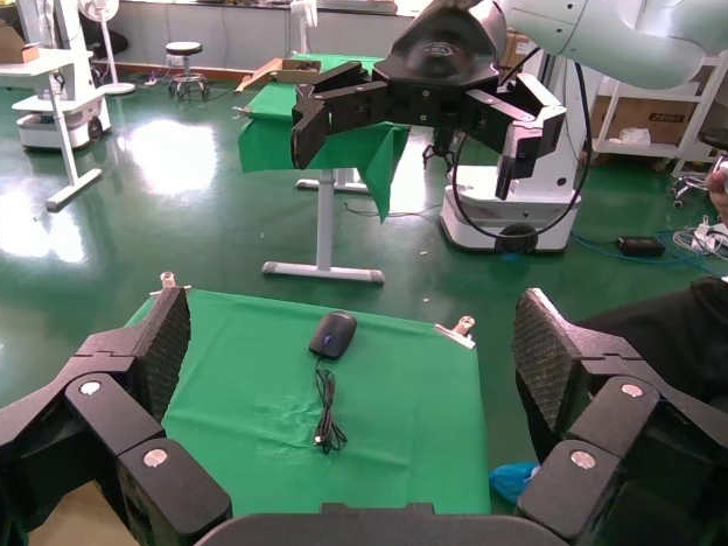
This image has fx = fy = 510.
Input: Camera-wise, pixel (170, 72) or pixel (390, 155), which is closer?
Options: pixel (170, 72) | pixel (390, 155)
Output: pixel (390, 155)
Input: Camera-wise, pixel (666, 217) or pixel (533, 251), which is closer?
Options: pixel (666, 217) | pixel (533, 251)
Output: pixel (533, 251)
Input: Camera-wise, pixel (414, 155) or pixel (172, 431), which is closer?
Options: pixel (172, 431) | pixel (414, 155)
Output: pixel (172, 431)
Input: Depth of pixel (70, 76) from the viewer?
Options: 2.4 ft | 11.0 ft | 5.1 ft
Output: 11.0 ft
Input: What is the Euclidean distance between pixel (390, 155) and pixel (170, 72)?
Options: 14.9 ft | 27.7 ft
Output: 14.9 ft
